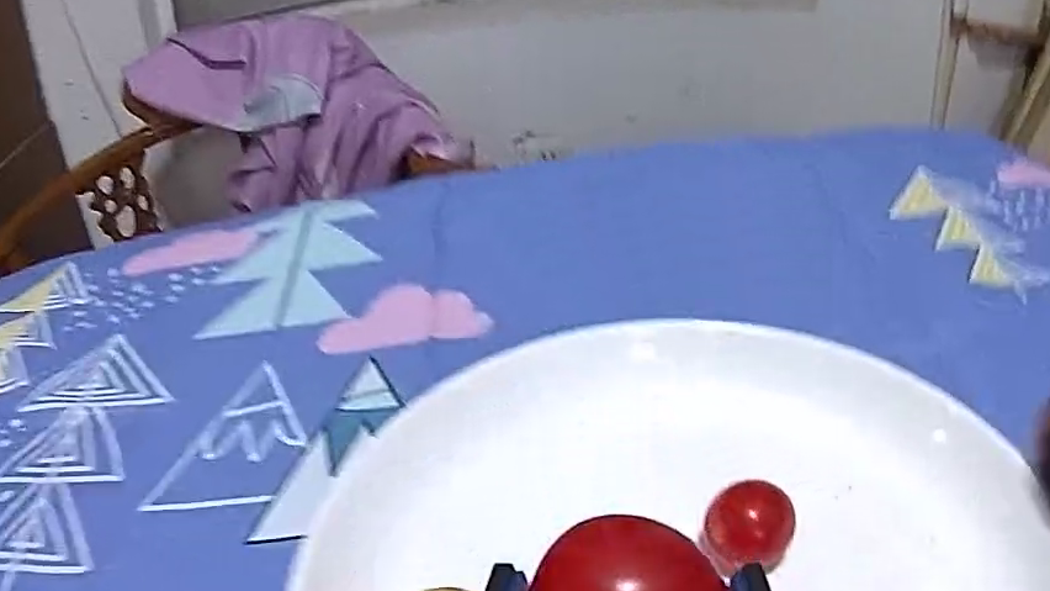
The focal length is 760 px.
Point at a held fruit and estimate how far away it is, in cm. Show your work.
Pixel: (749, 518)
Edges: (701, 530), (795, 521)
Size in the image = √((795 - 701)² + (530 - 521)²) = 94 px
Actual size ≈ 3.1 cm
Distance from the camera = focal length × actual size / size in the image = 760 × 3.1 / 94 = 25.1 cm
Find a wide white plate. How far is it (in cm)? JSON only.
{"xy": [883, 438], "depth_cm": 29.0}
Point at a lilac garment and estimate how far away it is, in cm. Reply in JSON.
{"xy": [298, 107], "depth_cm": 85.4}
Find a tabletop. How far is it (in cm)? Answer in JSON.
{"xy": [636, 231], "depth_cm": 43.5}
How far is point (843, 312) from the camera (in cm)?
38.3
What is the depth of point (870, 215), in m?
0.46
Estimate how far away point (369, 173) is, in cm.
84.6
